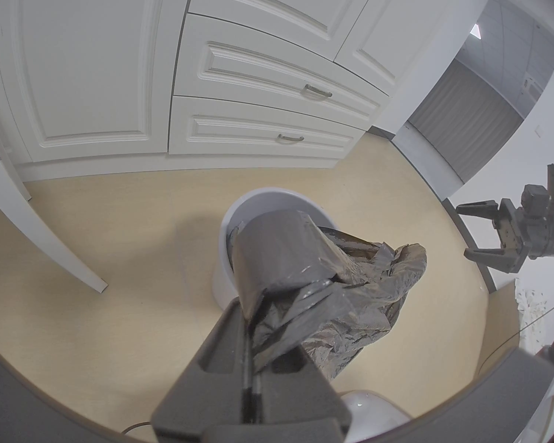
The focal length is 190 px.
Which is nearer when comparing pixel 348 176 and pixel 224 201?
pixel 224 201

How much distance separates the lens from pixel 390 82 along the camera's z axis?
0.565 meters

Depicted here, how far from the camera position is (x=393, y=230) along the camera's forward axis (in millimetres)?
944

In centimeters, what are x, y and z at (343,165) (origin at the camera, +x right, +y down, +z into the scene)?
(39.8, -32.0, 107.5)

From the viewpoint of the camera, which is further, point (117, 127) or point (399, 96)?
point (399, 96)

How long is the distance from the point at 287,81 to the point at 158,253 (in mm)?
557

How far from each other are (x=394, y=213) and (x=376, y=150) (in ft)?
2.684

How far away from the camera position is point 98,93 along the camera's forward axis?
0.237 meters

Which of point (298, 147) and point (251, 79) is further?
point (298, 147)

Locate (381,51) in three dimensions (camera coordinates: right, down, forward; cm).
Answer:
(35.5, -52.2, 43.0)

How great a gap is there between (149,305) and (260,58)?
61.5cm

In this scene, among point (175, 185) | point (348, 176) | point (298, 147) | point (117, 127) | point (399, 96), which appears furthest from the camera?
point (399, 96)

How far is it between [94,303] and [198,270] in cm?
25.3

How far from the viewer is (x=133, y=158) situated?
0.433 meters

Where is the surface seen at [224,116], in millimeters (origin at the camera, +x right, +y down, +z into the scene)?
(-136, -283, 453)

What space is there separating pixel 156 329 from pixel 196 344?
0.090m

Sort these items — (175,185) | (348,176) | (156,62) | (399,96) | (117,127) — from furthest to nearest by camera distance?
(399,96) → (348,176) → (175,185) → (117,127) → (156,62)

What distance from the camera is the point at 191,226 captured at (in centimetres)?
48.7

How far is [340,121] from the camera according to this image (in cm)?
66.0

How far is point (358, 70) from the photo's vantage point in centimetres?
47.6

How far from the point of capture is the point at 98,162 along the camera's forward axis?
378mm

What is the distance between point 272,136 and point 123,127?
44.7 cm

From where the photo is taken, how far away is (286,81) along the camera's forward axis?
430mm
